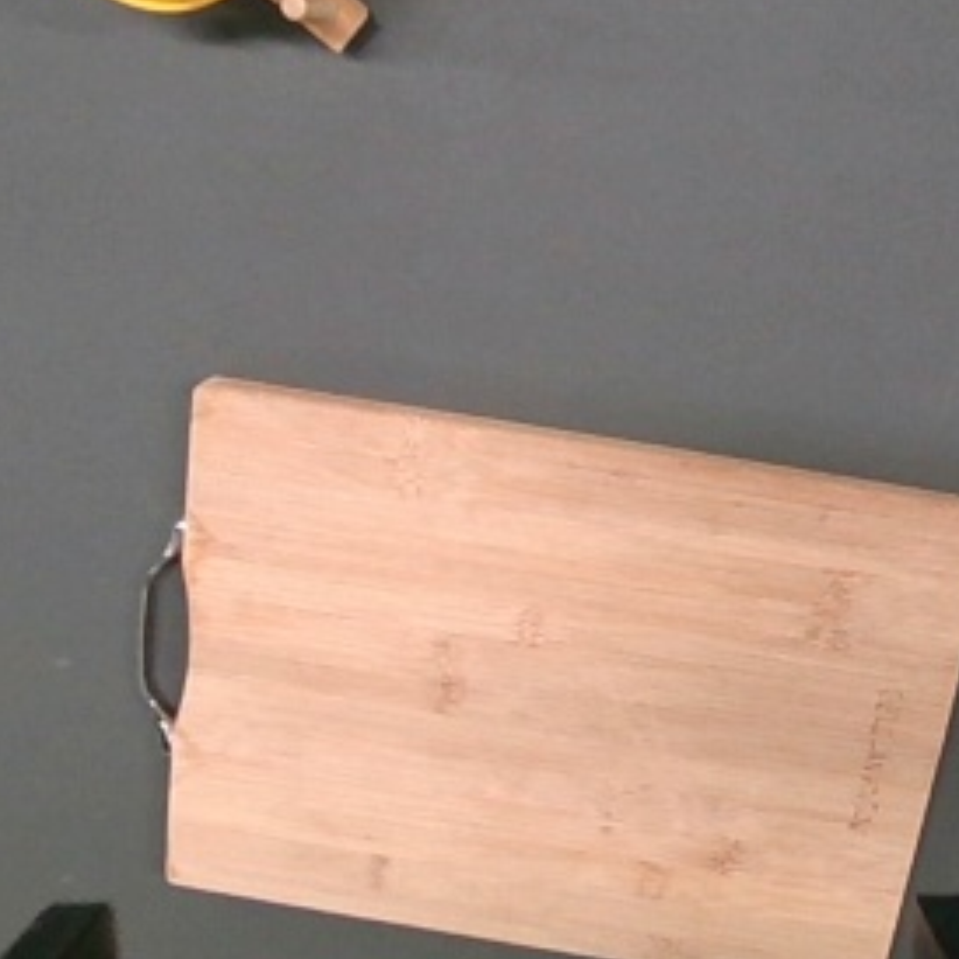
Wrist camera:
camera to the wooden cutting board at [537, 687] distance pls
approximately 57.9 cm
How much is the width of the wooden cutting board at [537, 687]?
approximately 32.3 cm
